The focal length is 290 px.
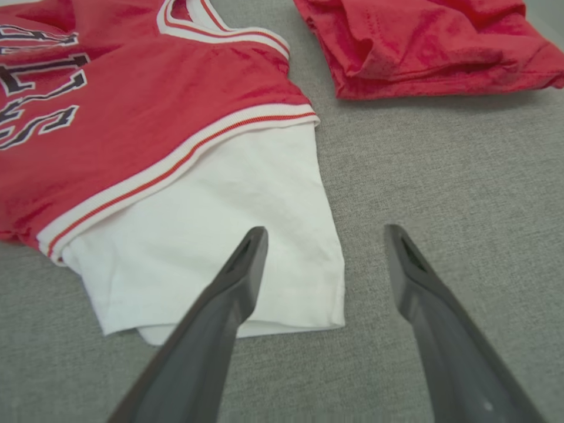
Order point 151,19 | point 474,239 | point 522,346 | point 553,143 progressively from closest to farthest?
1. point 522,346
2. point 474,239
3. point 553,143
4. point 151,19

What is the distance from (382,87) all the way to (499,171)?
87mm

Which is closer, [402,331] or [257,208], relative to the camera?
[402,331]

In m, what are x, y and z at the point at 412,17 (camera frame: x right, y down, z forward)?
(0.077, -0.116, 0.162)

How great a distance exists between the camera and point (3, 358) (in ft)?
0.461

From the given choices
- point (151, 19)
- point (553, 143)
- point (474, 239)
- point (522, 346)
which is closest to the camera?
point (522, 346)

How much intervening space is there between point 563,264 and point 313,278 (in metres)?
0.130

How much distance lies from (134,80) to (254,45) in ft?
0.271

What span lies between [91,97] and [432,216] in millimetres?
229

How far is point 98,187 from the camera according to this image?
161 mm

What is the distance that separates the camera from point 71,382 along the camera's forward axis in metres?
0.133

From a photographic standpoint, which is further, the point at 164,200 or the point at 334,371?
the point at 164,200

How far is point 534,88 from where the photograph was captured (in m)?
0.167

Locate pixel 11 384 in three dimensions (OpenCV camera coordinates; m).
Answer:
(-0.122, 0.078, 0.136)

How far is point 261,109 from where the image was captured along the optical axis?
0.563 ft

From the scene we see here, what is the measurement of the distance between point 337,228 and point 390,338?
0.190 feet

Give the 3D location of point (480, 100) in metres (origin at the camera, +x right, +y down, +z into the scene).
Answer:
(0.137, -0.077, 0.185)

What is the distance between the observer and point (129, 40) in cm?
23.0

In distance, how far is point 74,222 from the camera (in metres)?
0.150

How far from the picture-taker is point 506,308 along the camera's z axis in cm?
12.8

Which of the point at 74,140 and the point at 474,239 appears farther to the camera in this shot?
the point at 74,140

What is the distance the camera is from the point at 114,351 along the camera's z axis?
137 millimetres

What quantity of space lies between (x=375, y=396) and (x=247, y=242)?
0.288ft
